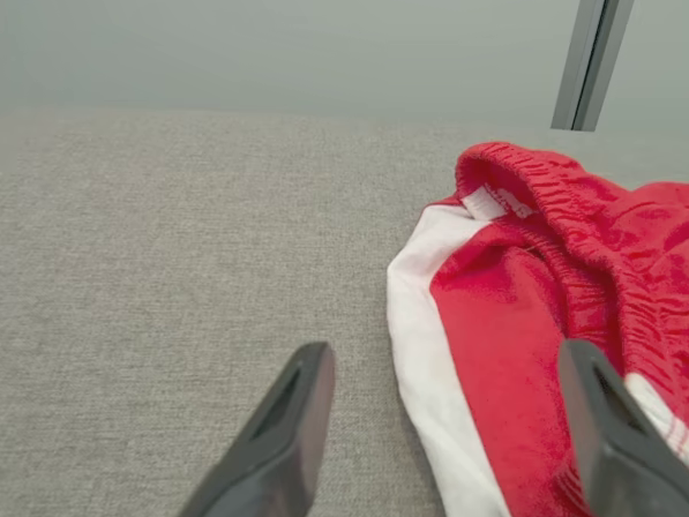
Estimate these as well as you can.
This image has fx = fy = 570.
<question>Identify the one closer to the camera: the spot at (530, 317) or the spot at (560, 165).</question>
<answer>the spot at (530, 317)</answer>
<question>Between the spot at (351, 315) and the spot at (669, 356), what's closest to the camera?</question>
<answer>the spot at (669, 356)</answer>
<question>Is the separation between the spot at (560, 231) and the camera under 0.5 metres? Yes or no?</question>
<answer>yes</answer>
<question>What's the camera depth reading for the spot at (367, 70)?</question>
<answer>about 0.642 metres</answer>
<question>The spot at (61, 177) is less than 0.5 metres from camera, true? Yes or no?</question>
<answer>yes</answer>
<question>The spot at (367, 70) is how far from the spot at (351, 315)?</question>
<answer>about 0.480 metres</answer>
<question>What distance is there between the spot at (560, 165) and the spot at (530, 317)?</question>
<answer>about 0.075 metres</answer>
